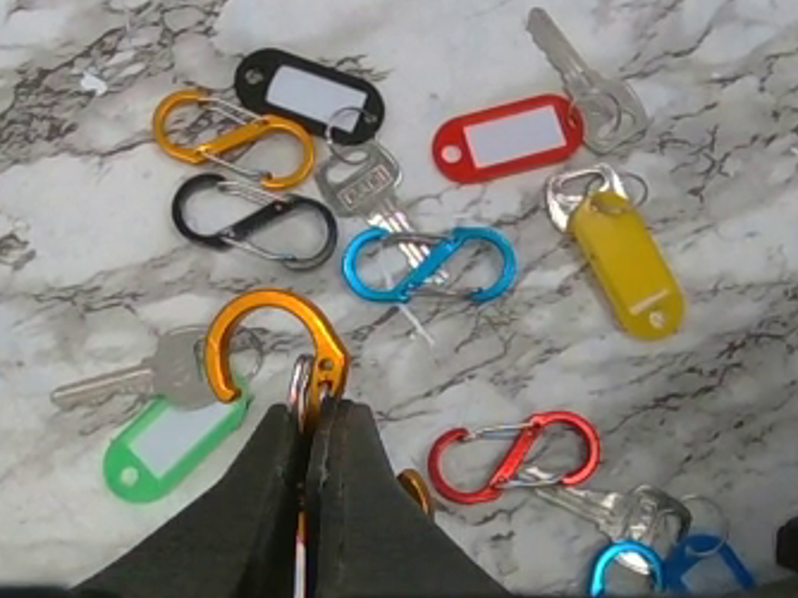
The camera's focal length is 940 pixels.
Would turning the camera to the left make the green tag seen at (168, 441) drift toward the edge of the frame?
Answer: no
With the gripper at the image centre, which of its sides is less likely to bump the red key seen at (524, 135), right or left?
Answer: left
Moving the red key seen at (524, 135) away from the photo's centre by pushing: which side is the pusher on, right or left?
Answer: left
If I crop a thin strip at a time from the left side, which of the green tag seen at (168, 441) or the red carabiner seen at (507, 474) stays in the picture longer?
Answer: the red carabiner
